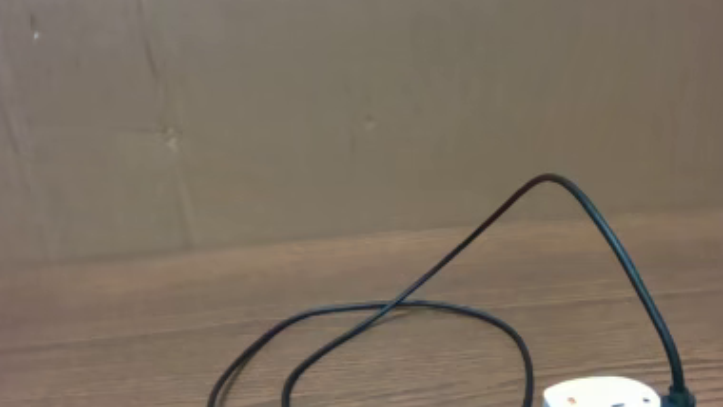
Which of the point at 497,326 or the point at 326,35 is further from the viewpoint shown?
the point at 326,35

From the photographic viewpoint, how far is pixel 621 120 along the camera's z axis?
60.8 cm

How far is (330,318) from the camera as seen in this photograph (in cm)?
49.0

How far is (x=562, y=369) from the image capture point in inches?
15.61

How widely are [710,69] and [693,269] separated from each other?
0.700ft

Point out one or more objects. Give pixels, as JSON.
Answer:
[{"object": "long thin black charger cable", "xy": [600, 221]}]

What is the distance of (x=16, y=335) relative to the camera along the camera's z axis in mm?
516

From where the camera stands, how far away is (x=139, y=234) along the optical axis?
25.19 inches

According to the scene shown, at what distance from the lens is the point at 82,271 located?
0.622m

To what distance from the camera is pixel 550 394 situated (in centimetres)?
33.9

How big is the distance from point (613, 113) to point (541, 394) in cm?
33.8

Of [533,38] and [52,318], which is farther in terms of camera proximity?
[533,38]

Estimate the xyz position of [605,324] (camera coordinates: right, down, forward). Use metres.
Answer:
(0.180, 0.089, 0.441)

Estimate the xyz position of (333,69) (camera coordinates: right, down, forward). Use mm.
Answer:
(-25, -125, 592)

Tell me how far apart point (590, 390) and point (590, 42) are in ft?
1.200

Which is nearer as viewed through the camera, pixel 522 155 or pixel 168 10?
pixel 168 10

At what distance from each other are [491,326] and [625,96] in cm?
29.2

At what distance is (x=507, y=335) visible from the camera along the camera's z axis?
442 millimetres
